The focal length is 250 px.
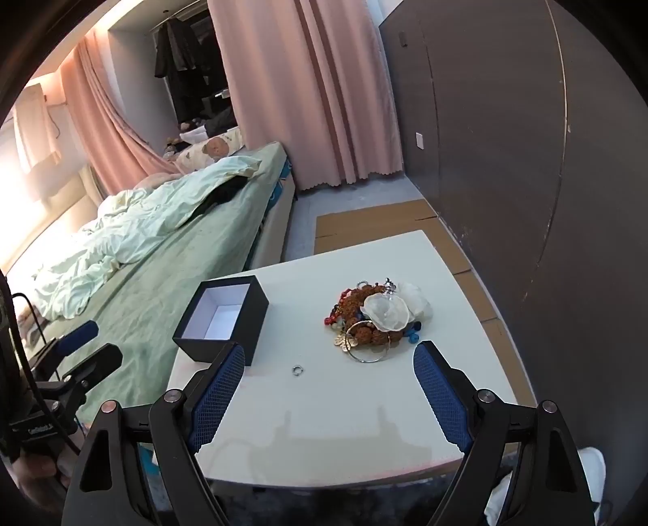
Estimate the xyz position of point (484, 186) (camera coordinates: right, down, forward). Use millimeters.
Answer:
(526, -309, 675)

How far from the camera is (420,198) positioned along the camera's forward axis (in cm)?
139.0

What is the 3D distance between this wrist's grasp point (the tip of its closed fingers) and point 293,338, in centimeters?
20.3

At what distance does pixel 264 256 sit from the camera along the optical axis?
866 mm

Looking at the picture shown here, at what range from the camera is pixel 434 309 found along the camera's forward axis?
29.7 centimetres

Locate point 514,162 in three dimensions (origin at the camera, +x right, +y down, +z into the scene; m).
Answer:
(0.501, -0.310, 0.472)

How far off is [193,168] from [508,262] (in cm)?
206.2

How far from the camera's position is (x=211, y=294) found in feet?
1.243

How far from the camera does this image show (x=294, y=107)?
1.325m

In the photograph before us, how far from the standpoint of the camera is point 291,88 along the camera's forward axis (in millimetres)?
1241

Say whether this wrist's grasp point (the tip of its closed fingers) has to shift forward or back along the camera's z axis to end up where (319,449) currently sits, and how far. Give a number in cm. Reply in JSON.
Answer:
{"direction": "forward", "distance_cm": 7.7}

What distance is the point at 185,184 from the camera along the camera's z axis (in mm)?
1091

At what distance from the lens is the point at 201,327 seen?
348mm

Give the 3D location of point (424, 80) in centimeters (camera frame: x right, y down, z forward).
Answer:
(44.6, -91.4, 81.5)

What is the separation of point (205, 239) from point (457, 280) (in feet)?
2.891

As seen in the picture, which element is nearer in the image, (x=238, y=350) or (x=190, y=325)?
(x=238, y=350)

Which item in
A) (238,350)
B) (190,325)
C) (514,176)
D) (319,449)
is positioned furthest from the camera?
(514,176)

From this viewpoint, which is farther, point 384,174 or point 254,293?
point 384,174

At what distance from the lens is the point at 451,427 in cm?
6.6

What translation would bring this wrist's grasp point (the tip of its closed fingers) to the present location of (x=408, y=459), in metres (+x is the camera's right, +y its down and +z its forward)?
(0.073, 0.131, 0.048)

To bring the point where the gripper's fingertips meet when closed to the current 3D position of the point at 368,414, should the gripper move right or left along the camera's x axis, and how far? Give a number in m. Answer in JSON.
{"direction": "right", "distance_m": 0.041}

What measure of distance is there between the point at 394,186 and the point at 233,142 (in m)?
1.208

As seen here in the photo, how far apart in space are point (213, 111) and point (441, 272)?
9.935 ft

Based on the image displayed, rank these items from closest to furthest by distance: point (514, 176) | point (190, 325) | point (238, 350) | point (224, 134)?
point (238, 350)
point (190, 325)
point (514, 176)
point (224, 134)

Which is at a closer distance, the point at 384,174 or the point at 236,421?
the point at 236,421

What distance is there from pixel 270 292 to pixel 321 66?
4.858 feet

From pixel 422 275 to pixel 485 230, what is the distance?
1.978 feet
